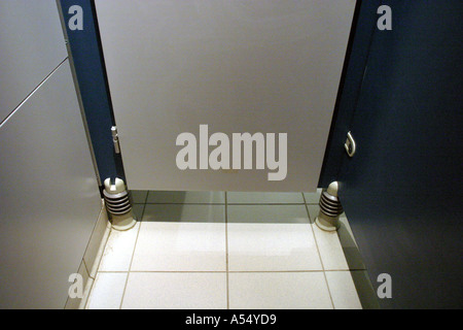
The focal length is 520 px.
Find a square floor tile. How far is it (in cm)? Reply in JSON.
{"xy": [175, 291], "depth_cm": 149.8}
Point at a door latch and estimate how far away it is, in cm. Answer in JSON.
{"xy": [115, 139], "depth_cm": 149.2}
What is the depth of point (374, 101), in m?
1.360
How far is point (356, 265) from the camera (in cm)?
159.0
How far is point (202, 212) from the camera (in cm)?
176.4
